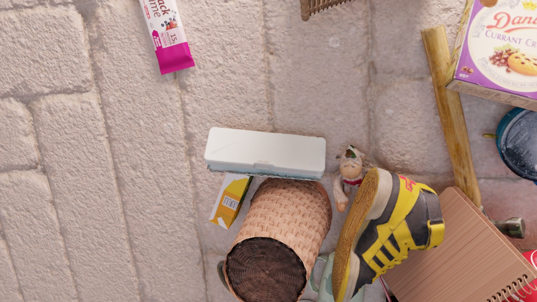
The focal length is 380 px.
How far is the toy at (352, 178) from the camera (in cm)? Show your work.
Edges: (365, 155), (335, 207)
Real span ≈ 9.9 cm
Span in pixels = √((365 − 335)² + (207 − 155)²) = 60 px
Distance = focal length × real span ÷ span in pixels = 380 × 9.9 ÷ 60 = 62.7 cm
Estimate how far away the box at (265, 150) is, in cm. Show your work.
Edges: (205, 148), (325, 160)
Real span ≈ 20.2 cm
Span in pixels = √((325 − 205)² + (160 − 148)²) = 121 px
Distance = focal length × real span ÷ span in pixels = 380 × 20.2 ÷ 121 = 63.4 cm
